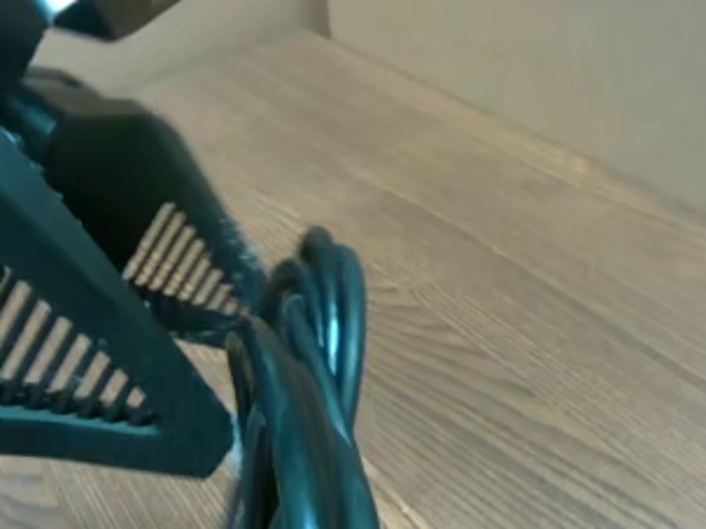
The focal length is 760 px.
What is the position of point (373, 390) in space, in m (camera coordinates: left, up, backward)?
(-0.015, -0.086, -0.511)

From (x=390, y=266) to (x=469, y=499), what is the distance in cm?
23.0

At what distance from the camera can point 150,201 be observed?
0.750 feet

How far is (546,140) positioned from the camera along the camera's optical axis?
756 millimetres

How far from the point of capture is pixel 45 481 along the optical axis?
0.47 m

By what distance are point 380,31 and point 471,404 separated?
56.6 centimetres

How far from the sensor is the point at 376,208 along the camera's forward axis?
0.69 meters

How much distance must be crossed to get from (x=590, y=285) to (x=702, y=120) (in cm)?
17.0

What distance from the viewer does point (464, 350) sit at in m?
0.53

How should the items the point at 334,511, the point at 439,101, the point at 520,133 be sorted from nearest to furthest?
the point at 334,511 → the point at 520,133 → the point at 439,101

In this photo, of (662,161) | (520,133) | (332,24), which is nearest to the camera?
(662,161)

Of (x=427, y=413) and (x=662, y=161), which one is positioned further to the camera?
(x=662, y=161)

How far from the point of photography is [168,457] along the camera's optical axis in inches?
5.99

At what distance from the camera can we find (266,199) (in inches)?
28.17

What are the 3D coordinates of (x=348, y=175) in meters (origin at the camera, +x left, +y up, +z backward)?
(0.004, 0.084, -0.734)

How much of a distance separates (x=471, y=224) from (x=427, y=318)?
0.409ft

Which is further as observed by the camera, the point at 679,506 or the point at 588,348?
the point at 588,348

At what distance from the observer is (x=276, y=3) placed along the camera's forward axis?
1.02 m

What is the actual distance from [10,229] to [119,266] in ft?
0.33

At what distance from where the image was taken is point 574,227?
638 mm

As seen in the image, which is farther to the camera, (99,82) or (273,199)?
(99,82)

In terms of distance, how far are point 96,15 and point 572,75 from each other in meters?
0.60

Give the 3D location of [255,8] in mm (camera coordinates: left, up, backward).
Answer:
(126, 332, -1002)
